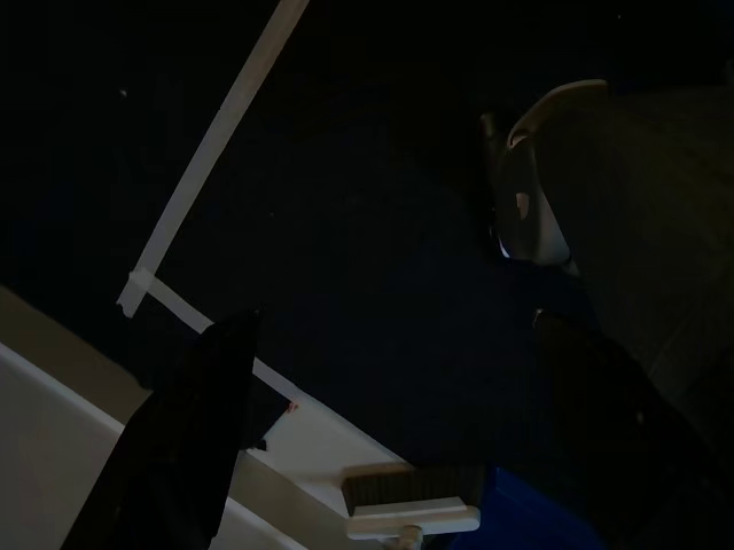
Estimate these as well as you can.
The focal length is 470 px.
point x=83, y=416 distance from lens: 28.4 in
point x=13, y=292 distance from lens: 31.0 in
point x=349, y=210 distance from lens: 25.5 in
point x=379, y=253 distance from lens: 26.1 in
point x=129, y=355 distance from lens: 30.8 in
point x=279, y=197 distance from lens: 25.7 in
